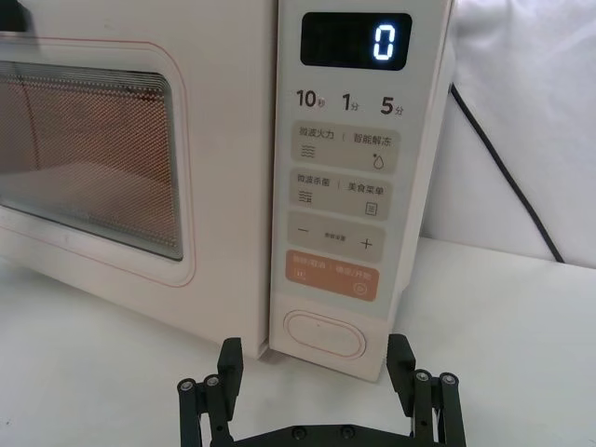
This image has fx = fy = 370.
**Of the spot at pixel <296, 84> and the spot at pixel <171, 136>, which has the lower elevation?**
The spot at pixel <171, 136>

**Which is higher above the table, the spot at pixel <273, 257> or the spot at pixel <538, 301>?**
The spot at pixel <273, 257>

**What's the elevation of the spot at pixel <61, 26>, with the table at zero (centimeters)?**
Roughly 22.2 cm

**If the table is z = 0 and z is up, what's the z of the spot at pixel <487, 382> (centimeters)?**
Roughly 0.0 cm

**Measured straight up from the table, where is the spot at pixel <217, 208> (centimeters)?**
Roughly 11.8 cm

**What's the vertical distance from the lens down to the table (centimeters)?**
Roughly 21.2 cm

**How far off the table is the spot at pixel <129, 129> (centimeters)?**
Roughly 16.1 cm

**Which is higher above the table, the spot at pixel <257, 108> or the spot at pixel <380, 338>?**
The spot at pixel <257, 108>

